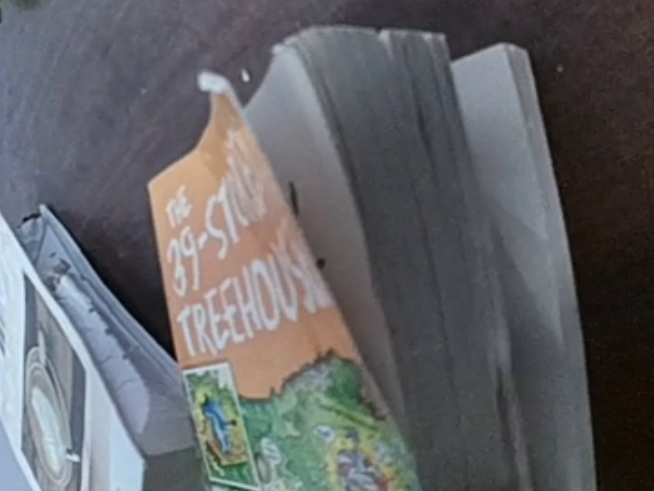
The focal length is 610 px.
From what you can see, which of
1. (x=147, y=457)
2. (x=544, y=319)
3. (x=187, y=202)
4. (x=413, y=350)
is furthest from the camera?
(x=147, y=457)

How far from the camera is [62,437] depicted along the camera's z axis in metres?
0.27

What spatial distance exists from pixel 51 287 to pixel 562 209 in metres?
0.23

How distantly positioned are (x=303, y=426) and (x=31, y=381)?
0.831 feet

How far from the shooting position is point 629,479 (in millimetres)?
110

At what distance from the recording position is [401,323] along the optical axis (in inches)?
3.68

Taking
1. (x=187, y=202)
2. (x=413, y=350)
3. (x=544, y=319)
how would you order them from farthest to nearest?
1. (x=187, y=202)
2. (x=544, y=319)
3. (x=413, y=350)

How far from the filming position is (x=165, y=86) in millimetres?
225

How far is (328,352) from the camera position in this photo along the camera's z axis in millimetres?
102

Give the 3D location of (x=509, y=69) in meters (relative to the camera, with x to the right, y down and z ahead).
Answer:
(0.037, -0.035, 0.115)

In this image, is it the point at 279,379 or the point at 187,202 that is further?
the point at 187,202

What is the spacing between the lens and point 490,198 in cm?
12.0

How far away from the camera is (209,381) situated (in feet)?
0.47

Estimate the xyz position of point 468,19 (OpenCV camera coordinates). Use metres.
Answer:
(0.032, -0.050, 0.127)

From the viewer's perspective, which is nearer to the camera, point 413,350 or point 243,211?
point 413,350

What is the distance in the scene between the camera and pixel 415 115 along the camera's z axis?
10.1 centimetres

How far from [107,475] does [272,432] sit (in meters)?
0.14

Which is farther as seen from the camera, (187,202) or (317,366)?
(187,202)

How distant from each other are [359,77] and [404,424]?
0.182ft

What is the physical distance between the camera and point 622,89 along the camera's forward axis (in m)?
0.10

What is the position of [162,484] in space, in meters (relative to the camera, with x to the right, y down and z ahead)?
(-0.055, 0.082, 0.193)

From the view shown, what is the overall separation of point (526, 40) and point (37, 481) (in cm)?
34.3

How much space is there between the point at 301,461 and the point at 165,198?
78 millimetres
